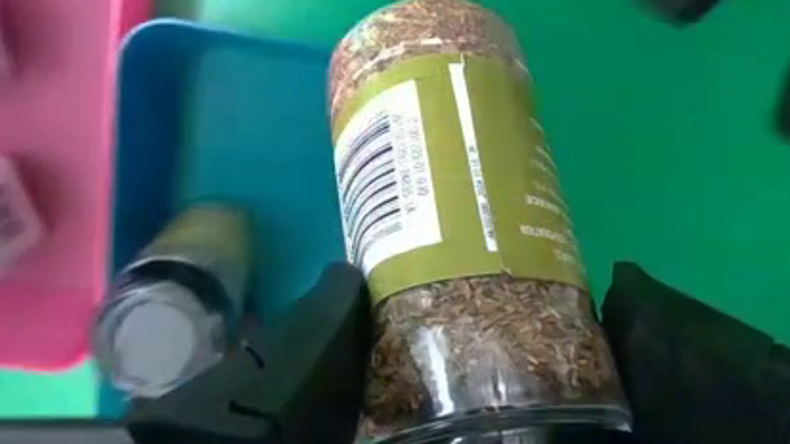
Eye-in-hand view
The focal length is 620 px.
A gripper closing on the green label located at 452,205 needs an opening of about 3.9 cm.
